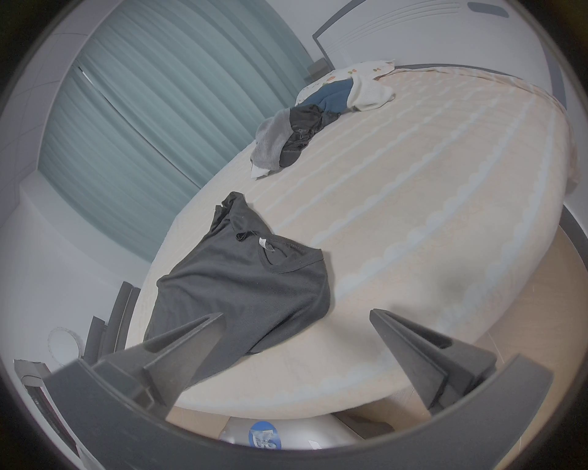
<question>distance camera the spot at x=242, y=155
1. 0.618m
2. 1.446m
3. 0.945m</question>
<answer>3</answer>
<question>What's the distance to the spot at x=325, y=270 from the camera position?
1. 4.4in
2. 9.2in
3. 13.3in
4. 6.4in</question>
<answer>4</answer>
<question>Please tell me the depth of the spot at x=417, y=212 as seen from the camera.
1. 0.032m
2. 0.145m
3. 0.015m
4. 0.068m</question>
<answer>2</answer>
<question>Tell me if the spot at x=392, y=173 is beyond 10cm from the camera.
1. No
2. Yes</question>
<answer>2</answer>
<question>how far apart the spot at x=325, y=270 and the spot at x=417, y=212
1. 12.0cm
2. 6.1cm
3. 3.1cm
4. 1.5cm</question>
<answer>1</answer>
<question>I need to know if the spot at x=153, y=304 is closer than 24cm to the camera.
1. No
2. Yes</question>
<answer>1</answer>
